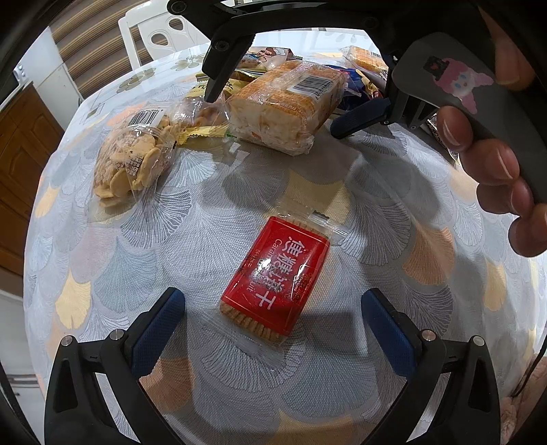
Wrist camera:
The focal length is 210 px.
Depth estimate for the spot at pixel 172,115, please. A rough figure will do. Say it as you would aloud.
One hundred twenty-six millimetres.
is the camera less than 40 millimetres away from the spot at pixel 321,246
No.
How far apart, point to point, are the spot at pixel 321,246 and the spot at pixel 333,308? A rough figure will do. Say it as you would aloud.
Thirty-three millimetres.
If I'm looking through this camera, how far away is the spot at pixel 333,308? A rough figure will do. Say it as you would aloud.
Ninety-nine millimetres.
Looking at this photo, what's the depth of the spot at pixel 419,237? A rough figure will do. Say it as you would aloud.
One hundred fourteen millimetres.
